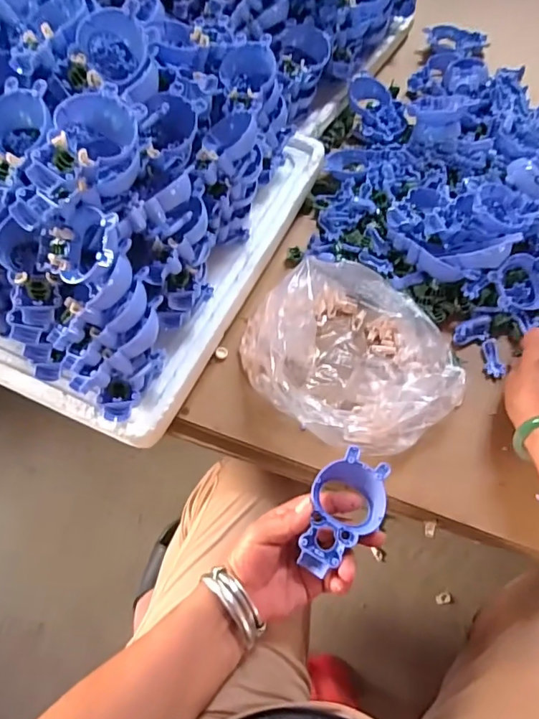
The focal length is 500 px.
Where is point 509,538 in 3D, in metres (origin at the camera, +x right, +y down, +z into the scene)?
(0.206, 0.154, 0.431)

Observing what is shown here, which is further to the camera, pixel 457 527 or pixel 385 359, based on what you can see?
pixel 385 359

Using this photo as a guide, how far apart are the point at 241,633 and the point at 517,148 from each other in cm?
63.8

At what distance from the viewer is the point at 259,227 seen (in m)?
0.559

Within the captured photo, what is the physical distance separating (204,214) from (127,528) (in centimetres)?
61.0

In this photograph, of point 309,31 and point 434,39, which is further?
point 434,39

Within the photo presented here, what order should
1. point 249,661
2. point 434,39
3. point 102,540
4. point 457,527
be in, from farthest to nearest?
point 102,540 → point 434,39 → point 457,527 → point 249,661

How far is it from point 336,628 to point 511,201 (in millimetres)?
674

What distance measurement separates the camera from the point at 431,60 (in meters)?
0.753

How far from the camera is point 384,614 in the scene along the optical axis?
31.76 inches

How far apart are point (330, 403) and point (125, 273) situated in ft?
0.747

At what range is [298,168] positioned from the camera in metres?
0.600

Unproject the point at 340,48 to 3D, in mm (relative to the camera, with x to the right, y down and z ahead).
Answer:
(94, -411, 663)

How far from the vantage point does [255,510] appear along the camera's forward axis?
0.477 m

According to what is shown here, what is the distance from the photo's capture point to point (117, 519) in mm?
865

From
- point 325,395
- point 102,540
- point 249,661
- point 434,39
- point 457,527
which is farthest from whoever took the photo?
point 102,540

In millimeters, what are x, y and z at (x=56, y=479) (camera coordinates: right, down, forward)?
(-378, 213, 890)

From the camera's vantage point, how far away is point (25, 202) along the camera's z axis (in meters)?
0.398

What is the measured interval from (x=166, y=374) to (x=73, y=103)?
0.233m

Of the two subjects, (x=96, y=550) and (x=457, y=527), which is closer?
(x=457, y=527)

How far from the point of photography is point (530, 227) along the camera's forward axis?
0.542m

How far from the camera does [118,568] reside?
0.837m

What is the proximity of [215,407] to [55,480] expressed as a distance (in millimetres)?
536
